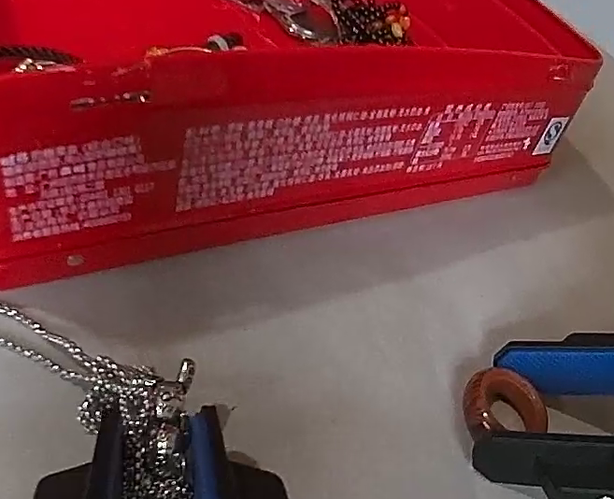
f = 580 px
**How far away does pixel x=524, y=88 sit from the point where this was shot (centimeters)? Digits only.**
18.8

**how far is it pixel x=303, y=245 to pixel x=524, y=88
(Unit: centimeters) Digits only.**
9.8

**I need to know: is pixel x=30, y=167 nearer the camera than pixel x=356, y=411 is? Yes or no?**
yes

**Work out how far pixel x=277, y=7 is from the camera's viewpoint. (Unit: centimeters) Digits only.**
27.6

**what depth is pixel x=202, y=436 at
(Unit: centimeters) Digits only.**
10.5

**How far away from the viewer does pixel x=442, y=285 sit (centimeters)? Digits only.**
18.7

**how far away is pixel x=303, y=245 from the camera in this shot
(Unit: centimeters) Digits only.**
18.0

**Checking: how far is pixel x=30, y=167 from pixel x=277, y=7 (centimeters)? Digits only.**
19.9

